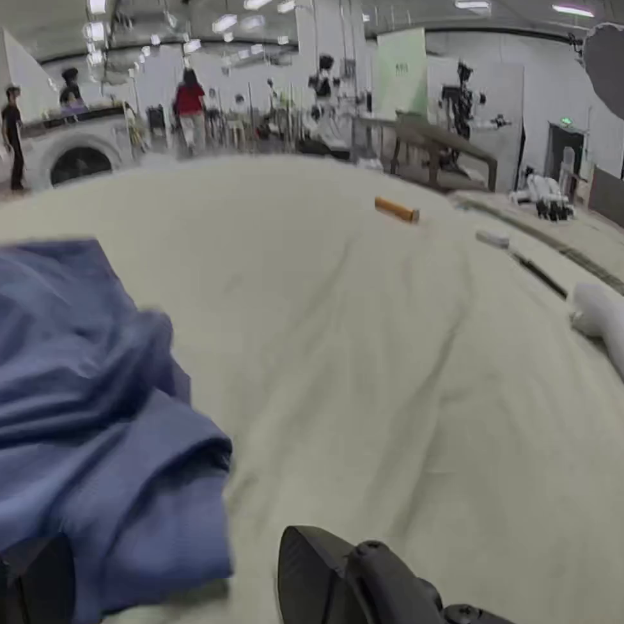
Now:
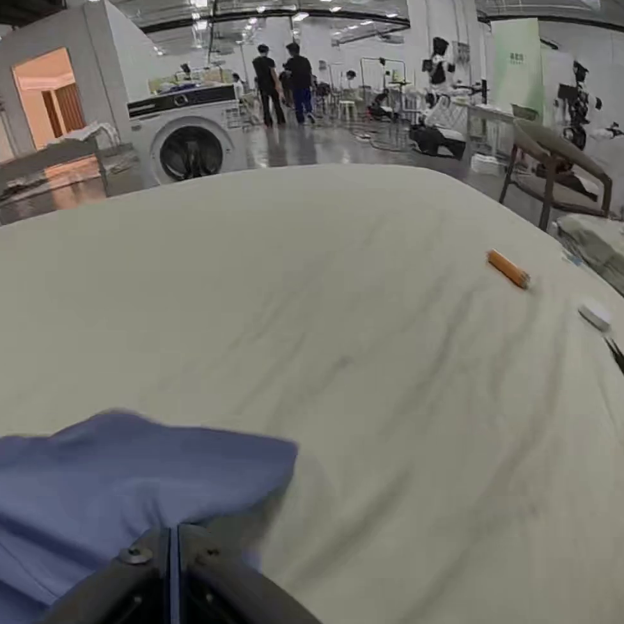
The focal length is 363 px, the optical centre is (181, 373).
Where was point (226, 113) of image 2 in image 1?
[116, 131]
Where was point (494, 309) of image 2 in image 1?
[390, 235]
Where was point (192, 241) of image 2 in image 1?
[79, 221]
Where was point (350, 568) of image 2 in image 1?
[300, 456]
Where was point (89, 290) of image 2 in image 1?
out of view
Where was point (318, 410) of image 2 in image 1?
[220, 318]
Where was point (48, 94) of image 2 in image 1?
out of view
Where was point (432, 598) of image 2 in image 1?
[417, 472]
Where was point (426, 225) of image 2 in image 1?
[312, 189]
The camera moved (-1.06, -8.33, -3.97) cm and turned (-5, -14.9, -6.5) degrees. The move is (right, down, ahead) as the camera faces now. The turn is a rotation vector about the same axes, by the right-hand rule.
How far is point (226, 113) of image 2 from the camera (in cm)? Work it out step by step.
In image 1: (116, 131)
Lens distortion: too large to triangulate
Depth ≈ 160.4 cm
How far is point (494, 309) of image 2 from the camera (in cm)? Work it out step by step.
In image 1: (390, 235)
Lens distortion: too large to triangulate
Depth ≈ 31.4 cm
